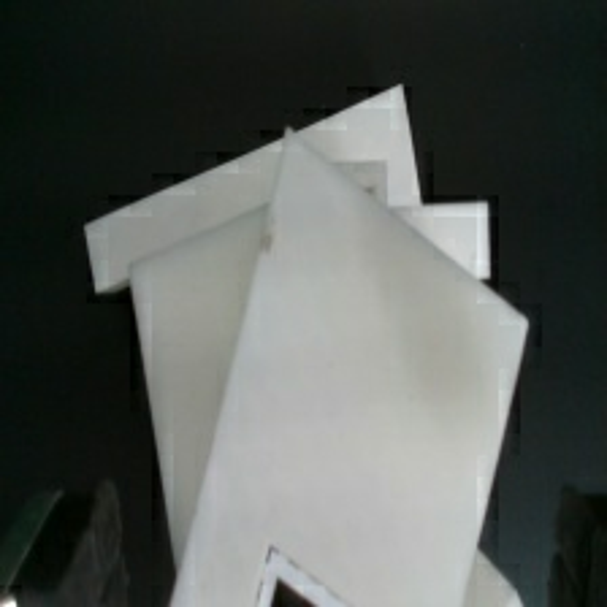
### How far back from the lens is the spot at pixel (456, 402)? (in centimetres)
9.3 centimetres

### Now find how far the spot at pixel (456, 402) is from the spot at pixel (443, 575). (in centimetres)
2.1 centimetres

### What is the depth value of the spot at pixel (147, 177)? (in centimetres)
24.4 centimetres

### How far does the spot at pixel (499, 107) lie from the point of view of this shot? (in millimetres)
265 millimetres

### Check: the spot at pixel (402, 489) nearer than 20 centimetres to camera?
Yes

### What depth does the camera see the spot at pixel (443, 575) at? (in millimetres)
92 millimetres

